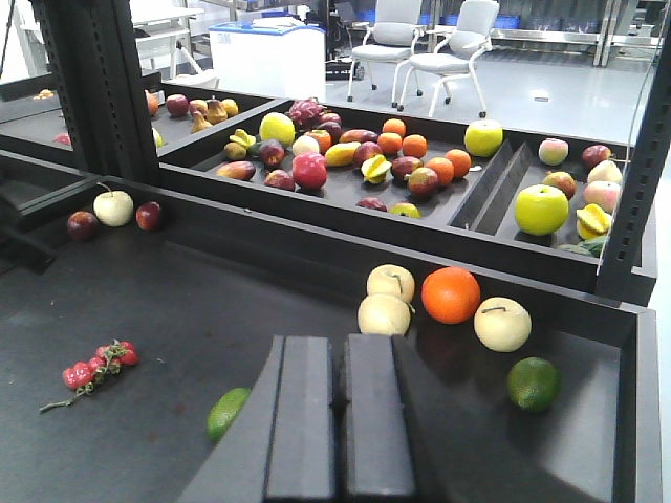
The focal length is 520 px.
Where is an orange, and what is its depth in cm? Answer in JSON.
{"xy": [451, 290], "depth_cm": 81.4}
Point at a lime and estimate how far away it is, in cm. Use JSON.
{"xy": [535, 379], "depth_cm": 67.3}
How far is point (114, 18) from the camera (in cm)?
107.6
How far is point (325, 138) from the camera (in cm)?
151.6
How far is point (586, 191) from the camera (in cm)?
120.4
